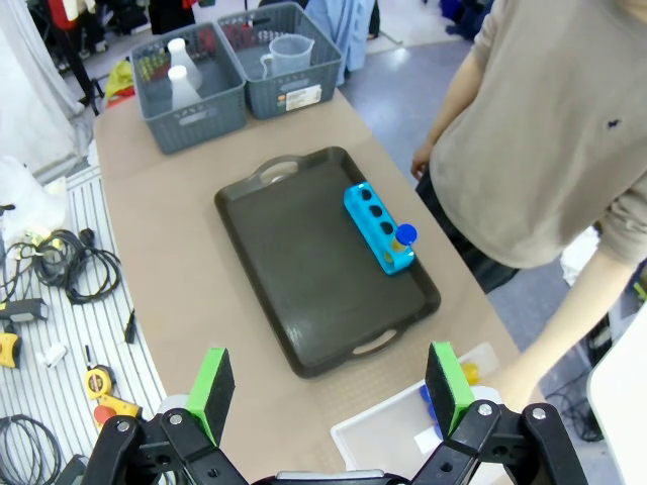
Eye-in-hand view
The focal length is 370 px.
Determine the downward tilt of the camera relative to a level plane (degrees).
~65°
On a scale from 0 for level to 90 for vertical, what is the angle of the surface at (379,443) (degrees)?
~2°
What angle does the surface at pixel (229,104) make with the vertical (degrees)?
~6°
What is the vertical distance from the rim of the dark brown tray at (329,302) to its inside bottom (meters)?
~0.022 metres
